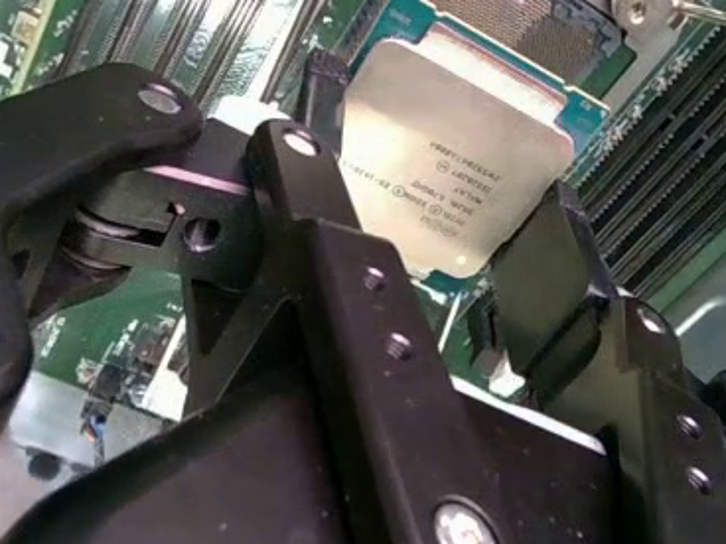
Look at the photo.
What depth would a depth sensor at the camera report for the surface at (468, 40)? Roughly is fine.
That's 140mm.
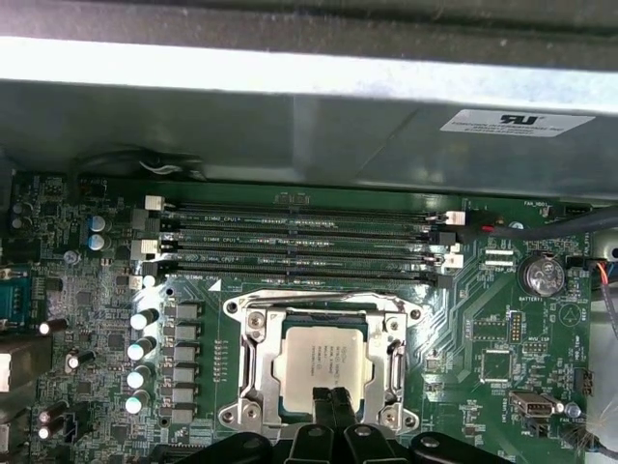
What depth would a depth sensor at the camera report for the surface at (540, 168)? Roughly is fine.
That's 139mm.
